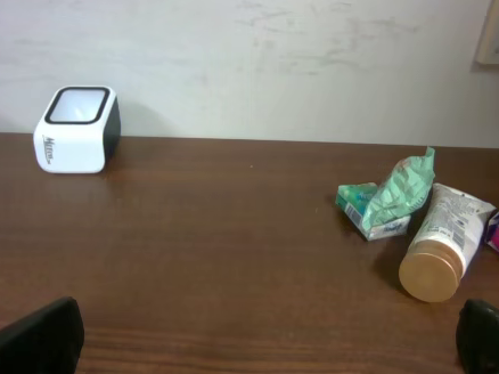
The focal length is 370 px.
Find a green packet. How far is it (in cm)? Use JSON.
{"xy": [377, 206], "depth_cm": 37.6}
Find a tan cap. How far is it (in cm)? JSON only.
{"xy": [428, 275], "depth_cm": 31.4}
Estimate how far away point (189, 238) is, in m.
0.395
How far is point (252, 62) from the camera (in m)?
0.572
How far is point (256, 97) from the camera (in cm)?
60.0
